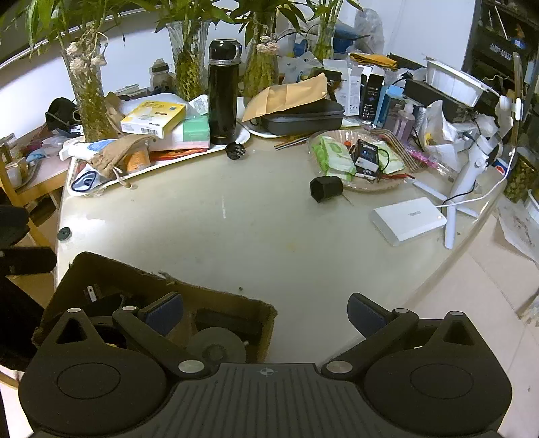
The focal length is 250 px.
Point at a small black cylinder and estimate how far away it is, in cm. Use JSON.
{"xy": [325, 189], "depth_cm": 41.4}
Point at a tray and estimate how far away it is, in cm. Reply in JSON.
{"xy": [189, 157], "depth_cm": 48.0}
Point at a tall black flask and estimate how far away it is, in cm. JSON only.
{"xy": [222, 94], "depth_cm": 46.3}
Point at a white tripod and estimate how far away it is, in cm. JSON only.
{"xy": [472, 175], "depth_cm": 36.5}
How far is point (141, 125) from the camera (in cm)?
42.8
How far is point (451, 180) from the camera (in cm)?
51.1
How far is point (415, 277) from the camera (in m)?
0.348
